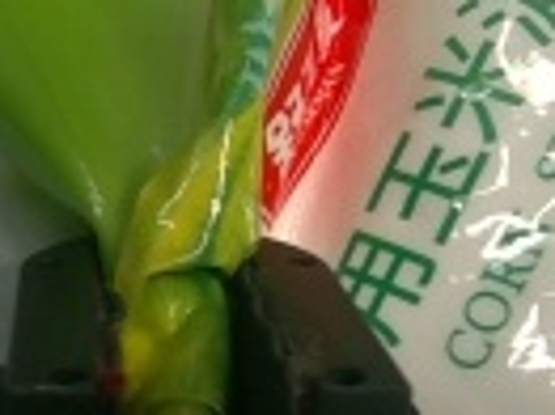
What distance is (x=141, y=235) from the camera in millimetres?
88

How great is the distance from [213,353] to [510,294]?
34mm

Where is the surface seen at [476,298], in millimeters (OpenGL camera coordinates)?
(20, -10, -103)

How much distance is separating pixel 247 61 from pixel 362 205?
2.2 cm

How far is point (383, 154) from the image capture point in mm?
106

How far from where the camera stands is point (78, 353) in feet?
0.24

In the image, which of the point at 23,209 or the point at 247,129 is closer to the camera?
the point at 247,129

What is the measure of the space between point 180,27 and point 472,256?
3.9 centimetres

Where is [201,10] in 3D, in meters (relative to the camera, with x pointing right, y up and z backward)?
(-0.008, 0.020, -0.098)

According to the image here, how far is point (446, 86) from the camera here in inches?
4.23

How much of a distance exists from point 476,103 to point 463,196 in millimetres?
10

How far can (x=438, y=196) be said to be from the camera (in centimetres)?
10.5

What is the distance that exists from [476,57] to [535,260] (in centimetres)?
2.3

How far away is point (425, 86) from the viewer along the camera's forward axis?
0.352ft

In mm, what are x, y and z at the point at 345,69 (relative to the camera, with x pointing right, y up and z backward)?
(7, 15, -109)

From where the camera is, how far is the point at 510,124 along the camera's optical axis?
0.11 m

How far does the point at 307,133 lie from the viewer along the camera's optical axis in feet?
0.35

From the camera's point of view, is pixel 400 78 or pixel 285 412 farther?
pixel 400 78

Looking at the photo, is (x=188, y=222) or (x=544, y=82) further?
(x=544, y=82)

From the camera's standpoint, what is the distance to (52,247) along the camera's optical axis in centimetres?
10.5
